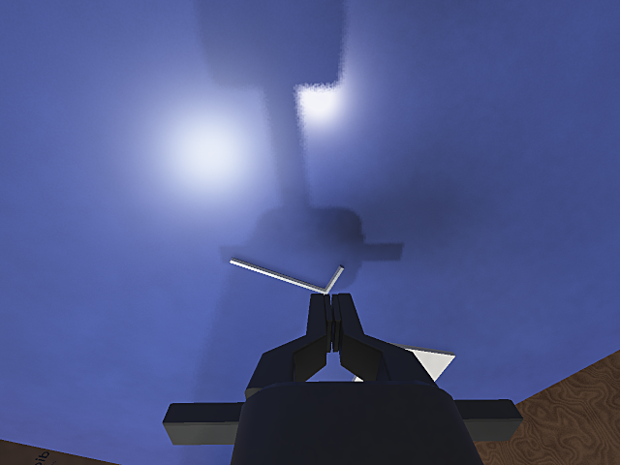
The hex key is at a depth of 6.4 in.
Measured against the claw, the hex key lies left.
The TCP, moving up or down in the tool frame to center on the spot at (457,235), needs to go 0.4 in up.
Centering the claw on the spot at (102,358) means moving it 6.5 in to the left and 3.6 in down.
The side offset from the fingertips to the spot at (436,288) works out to 2.9 in to the right.
